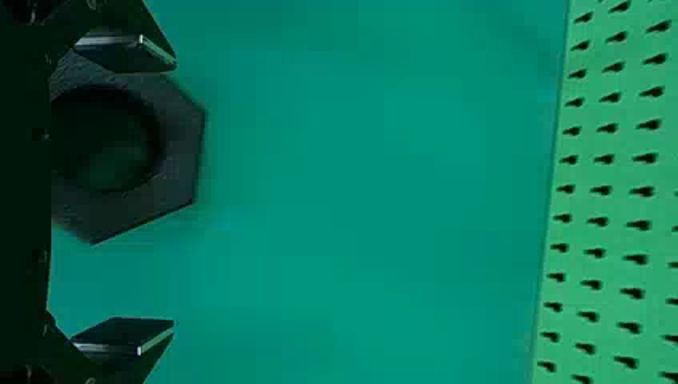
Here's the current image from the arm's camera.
How far does pixel (590,53) lie from the point of view of this shot in centimetres? Digits only.
58.1
How far does pixel (643,186) lie from the point of view of this shot in centimetres? Digits only.
50.8
How far does pixel (646,128) lie from the point of view of this shot in centimetres? Digits only.
51.7
How far does pixel (536,312) lie from the point of view of this shot in centimetres? Digits only.
60.0
How far does pixel (659,220) lie from the point of view of this shot in centimetres? Digits only.
49.0
